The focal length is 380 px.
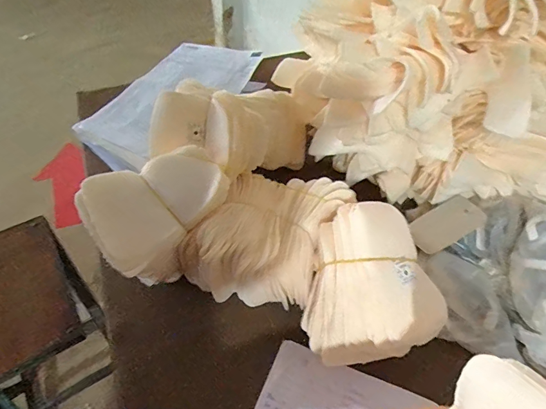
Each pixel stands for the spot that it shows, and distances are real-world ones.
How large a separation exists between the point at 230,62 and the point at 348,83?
30.2 cm

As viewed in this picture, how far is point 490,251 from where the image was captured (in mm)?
476

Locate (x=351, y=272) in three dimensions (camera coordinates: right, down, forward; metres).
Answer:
(0.077, 0.066, 0.372)

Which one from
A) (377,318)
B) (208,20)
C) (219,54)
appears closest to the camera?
(377,318)

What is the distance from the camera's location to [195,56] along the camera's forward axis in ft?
2.296

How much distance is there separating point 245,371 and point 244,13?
1.448m

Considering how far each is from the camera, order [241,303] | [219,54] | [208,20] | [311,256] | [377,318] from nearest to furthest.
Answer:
[377,318]
[311,256]
[241,303]
[219,54]
[208,20]

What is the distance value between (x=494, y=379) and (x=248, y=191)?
28.8 centimetres

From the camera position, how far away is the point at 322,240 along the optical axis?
403 millimetres

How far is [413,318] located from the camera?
0.358 m

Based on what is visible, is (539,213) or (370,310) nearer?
(370,310)

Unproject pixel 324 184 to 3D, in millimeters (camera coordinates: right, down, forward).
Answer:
(59, -23, 435)

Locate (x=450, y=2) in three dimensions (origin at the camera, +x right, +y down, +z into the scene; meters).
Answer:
(0.192, -0.220, 0.412)

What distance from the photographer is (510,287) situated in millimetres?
431

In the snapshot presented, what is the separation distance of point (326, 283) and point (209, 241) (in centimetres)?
12.7

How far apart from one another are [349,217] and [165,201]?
187 mm

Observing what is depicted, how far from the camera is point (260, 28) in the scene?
5.135ft

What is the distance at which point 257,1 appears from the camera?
57.97 inches

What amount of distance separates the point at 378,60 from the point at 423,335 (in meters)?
0.298

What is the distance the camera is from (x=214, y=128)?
1.471 feet

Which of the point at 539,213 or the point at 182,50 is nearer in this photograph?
the point at 539,213

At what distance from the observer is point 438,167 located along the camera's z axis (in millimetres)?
487
